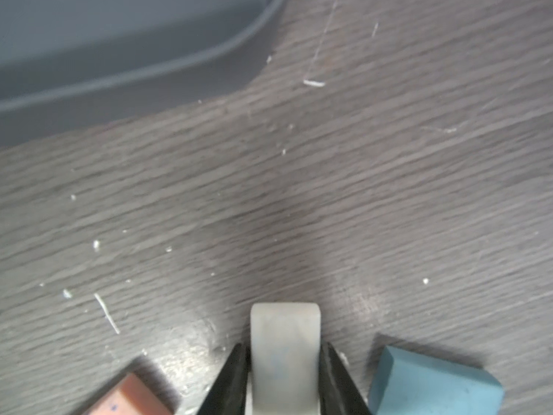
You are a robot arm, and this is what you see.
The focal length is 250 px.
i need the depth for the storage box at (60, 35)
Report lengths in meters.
Looks like 0.09 meters.
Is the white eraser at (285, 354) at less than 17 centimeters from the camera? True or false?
True.
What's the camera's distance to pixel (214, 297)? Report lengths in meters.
Its depth is about 0.09 meters.
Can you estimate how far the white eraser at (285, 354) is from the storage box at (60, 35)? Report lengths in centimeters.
Straight line: 12 centimeters.
